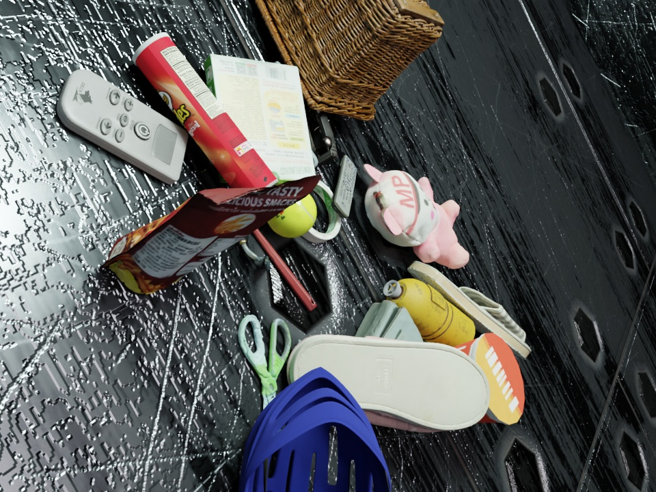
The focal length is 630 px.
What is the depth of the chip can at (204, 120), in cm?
73.5
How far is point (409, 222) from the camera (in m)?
0.95
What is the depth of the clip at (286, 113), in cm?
87.1
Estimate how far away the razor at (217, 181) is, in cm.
76.1
